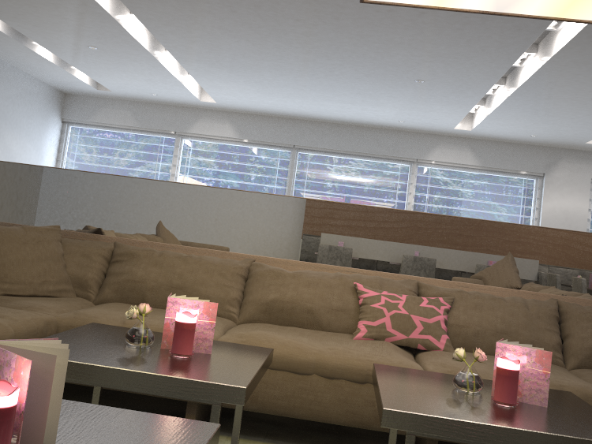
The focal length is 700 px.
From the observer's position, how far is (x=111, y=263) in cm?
338

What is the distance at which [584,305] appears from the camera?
3.45m

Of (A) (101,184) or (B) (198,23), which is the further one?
(B) (198,23)

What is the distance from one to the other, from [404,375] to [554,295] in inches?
59.1

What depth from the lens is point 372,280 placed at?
3.26 meters

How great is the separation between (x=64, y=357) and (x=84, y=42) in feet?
21.1

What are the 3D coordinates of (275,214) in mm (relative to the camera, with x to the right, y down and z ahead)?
(-103, -38, 3572)

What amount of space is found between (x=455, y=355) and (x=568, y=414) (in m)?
0.35

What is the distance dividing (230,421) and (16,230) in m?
1.28

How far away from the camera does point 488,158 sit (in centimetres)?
987

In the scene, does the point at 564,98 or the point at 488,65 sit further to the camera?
the point at 564,98

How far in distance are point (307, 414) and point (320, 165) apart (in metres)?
7.68

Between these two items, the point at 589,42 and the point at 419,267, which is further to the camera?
the point at 589,42

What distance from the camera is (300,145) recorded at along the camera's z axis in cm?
1010

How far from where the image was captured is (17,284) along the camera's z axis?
9.87 ft

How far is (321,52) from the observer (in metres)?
6.29

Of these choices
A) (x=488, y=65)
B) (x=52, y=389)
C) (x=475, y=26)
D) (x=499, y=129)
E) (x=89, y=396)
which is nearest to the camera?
(x=52, y=389)

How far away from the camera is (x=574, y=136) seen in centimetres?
885

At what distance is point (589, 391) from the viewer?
8.60 feet

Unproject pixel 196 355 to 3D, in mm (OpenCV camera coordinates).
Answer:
(-304, 403, 2153)

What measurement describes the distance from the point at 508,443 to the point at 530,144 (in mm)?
8696

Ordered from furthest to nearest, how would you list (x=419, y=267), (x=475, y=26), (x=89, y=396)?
(x=475, y=26) → (x=419, y=267) → (x=89, y=396)

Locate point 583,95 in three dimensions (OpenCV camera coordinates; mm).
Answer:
(2781, -1222, 6716)
